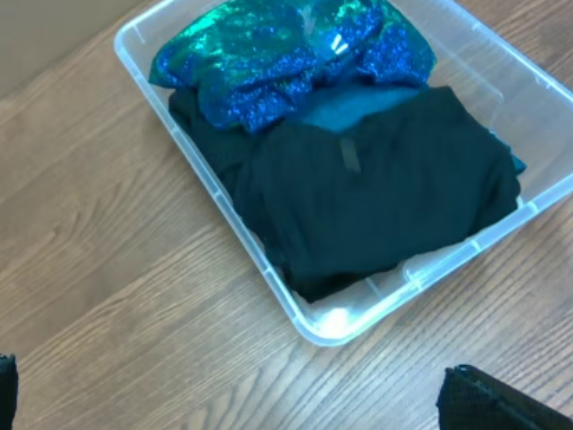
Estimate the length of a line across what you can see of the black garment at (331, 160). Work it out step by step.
True size: about 21.4 cm
Edge pixels: (233, 201), (463, 106)
Size in the image = sqrt((463 - 233)^2 + (201 - 106)^2) = 249 px
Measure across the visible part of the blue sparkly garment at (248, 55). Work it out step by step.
True size: about 24.8 cm
Edge pixels: (152, 82), (401, 14)
Size in the image = sqrt((401 - 152)^2 + (82 - 14)^2) = 258 px
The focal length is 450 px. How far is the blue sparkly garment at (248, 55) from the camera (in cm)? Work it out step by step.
Depth = focal length * true size / size in the image = 450 * 24.8 / 258 = 43.3 cm
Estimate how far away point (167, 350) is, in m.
0.477
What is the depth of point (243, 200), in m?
0.377
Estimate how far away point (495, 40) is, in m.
0.373
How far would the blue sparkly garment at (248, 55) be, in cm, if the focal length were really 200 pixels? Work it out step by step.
Depth = focal length * true size / size in the image = 200 * 24.8 / 258 = 19.2 cm
